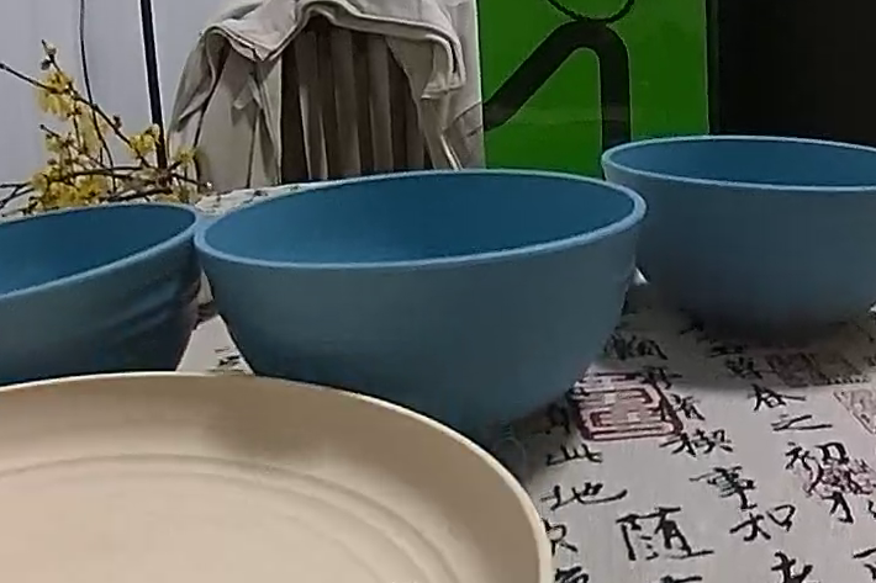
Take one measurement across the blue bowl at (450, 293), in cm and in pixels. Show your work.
Physical span: about 12.6 cm
Opposite edges: (207, 273), (619, 315)
Span in pixels = sqrt((619 - 207)^2 + (315 - 273)^2) = 414 px
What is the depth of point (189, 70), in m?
1.297
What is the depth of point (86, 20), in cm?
172.3
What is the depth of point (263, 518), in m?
0.203
